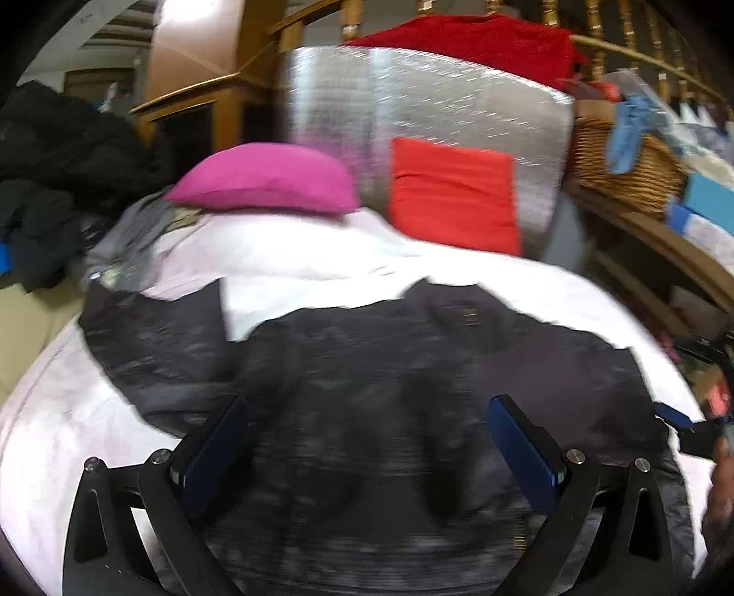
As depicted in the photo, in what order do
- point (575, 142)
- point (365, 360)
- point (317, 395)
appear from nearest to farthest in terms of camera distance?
point (317, 395) < point (365, 360) < point (575, 142)

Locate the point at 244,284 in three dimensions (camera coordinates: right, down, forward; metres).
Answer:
(-0.209, -0.053, 0.454)

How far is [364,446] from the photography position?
0.187 m

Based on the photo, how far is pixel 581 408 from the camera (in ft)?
0.762

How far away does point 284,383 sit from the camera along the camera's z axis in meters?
0.231

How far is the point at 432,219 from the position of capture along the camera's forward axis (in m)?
0.715

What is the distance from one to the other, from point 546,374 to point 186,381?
37.8 centimetres

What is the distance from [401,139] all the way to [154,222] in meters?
0.750

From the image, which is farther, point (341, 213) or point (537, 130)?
point (537, 130)

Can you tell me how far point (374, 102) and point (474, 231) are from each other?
531 millimetres

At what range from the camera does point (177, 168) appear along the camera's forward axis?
1.716 feet

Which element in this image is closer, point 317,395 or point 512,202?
point 317,395

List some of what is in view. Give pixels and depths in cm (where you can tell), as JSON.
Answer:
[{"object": "white bed sheet", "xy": [321, 257], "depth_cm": 50.9}, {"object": "red cushion", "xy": [454, 197], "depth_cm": 73.0}, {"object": "large dark grey-black jacket", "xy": [367, 367], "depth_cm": 27.6}, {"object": "wicker basket", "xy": [654, 176]}, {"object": "magenta pillow", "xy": [266, 179], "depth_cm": 46.3}, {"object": "silver foil panel", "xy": [413, 115], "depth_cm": 73.8}]

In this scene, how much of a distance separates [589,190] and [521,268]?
1.378 ft

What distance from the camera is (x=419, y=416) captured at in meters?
0.222

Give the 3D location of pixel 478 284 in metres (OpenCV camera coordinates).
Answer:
(0.196, -0.053, 0.460)

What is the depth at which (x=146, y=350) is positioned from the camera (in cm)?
25.4

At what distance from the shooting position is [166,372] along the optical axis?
0.719ft
